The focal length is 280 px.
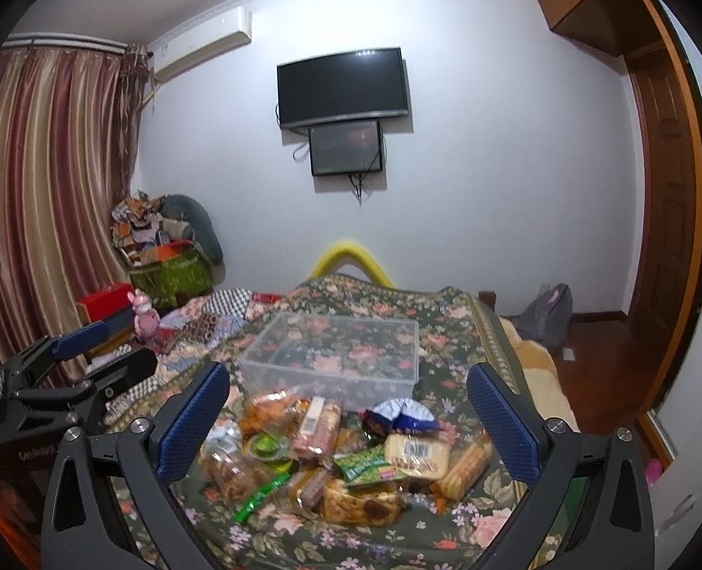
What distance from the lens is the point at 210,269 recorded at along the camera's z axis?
6.188 ft

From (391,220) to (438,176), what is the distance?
36.9 centimetres

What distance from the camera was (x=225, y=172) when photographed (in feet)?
5.33

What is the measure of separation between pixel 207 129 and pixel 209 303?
49.54 inches

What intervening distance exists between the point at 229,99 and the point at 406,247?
152.2cm

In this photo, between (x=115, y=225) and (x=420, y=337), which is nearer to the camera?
(x=420, y=337)

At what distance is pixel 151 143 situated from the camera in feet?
5.31

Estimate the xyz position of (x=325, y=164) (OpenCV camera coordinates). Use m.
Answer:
(-0.140, -0.663, 1.447)

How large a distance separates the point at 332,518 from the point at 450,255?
1553 millimetres

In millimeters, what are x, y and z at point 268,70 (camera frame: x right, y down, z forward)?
(-511, -1358, 1344)

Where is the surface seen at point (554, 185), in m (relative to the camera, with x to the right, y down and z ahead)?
(1.224, -0.600, 1.299)

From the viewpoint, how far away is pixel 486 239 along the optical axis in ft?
4.94

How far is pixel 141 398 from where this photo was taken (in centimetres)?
43.1

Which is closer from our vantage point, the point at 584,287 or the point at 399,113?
the point at 399,113

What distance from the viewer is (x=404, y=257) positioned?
1.64m

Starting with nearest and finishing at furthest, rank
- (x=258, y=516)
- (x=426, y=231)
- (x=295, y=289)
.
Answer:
(x=258, y=516) < (x=295, y=289) < (x=426, y=231)

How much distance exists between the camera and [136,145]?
159.1 centimetres

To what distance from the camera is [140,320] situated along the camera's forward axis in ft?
3.11

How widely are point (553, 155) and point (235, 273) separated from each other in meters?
2.22

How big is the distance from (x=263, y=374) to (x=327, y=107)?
1.46m

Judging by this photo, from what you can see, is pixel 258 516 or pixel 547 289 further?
pixel 547 289

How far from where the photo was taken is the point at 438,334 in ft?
2.01

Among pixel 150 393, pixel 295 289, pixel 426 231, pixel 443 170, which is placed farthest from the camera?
pixel 426 231
